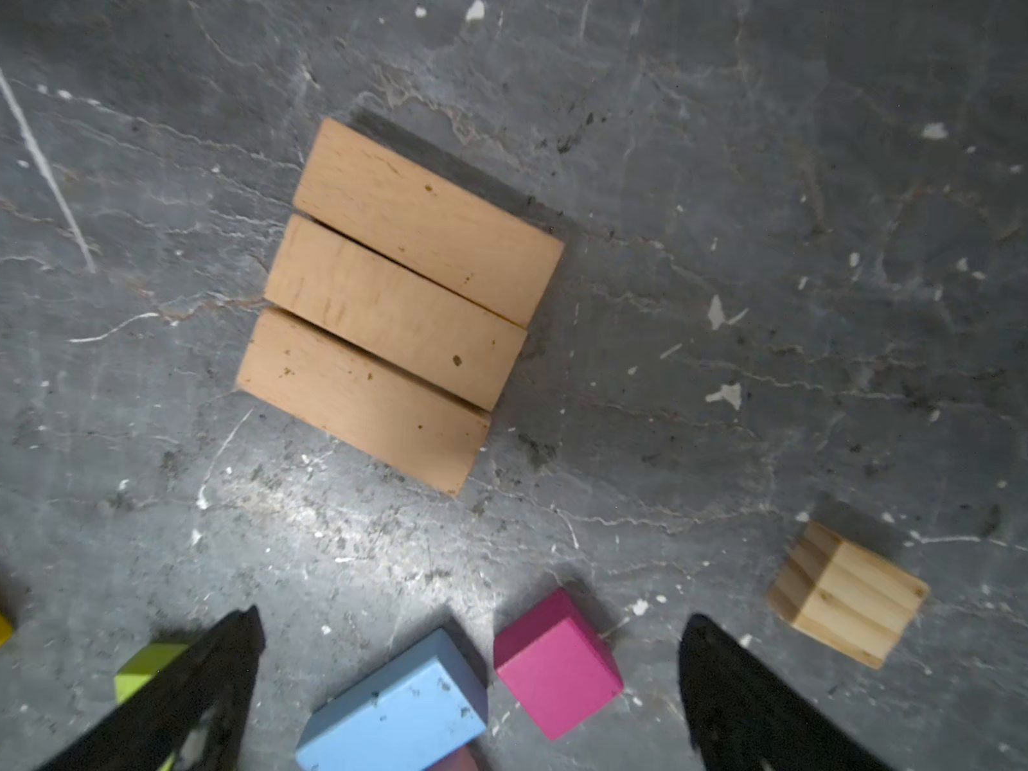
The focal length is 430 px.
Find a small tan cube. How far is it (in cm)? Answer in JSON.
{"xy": [840, 592], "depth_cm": 12.8}
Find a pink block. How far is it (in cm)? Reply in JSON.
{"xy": [557, 667], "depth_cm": 13.4}
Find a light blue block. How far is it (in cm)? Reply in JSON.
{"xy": [412, 713], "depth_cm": 13.9}
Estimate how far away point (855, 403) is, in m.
0.135
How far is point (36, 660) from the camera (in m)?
0.161
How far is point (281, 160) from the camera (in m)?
0.135
